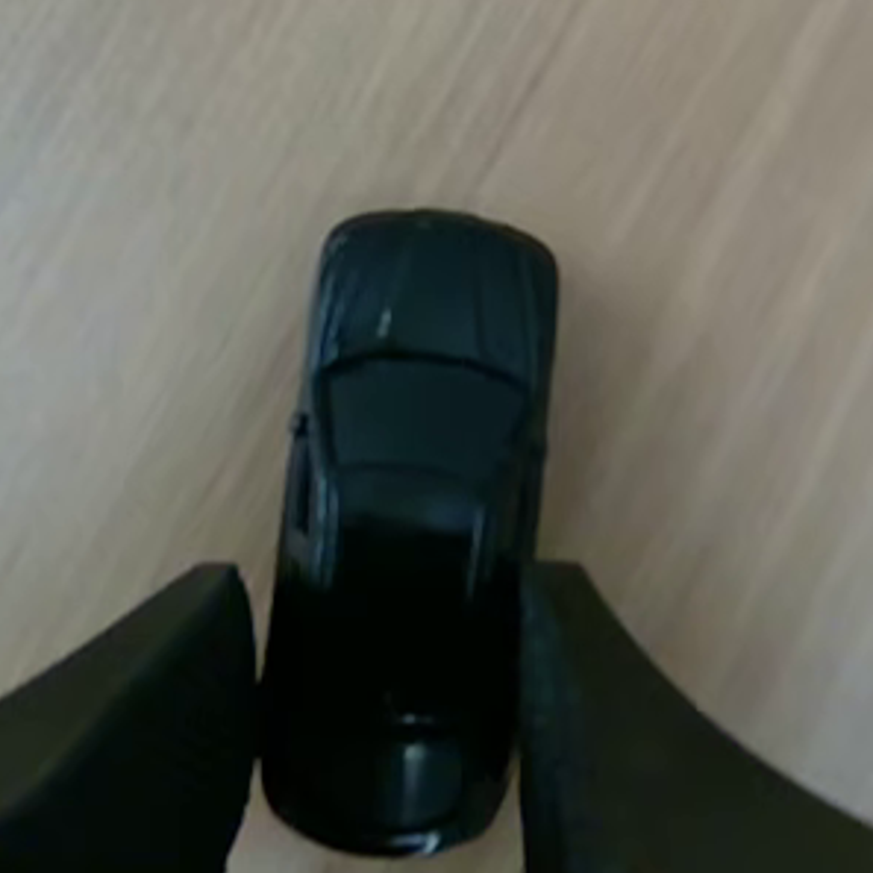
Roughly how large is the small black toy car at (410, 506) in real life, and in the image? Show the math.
Physical size ≈ 6.4 cm
Endpoints: (374, 854), (442, 214)
Apparent size = √((442 - 374)² + (854 - 214)²) = 644 px
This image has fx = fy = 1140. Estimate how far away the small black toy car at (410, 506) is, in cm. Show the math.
Distance = focal length × physical size / apparent size = 1140 × 6.4 / 644 = 11.3 cm
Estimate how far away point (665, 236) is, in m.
0.137
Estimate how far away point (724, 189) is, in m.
0.138
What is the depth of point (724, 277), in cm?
13.7
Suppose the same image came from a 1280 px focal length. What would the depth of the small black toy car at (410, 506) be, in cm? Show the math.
Distance = focal length × physical size / apparent size = 1280 × 6.4 / 644 = 12.7 cm
